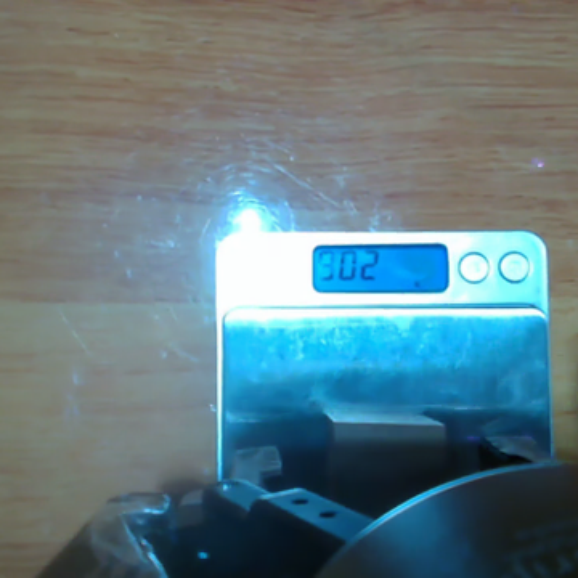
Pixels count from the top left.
Query: If you push the scale seen at x=382, y=326 toward the centre of the photo, on which side of it are you, left or right?
Result: right
Query: Swinging the camera left or right would put the scale seen at x=382, y=326 farther from the centre of view. Which is it?
Result: left
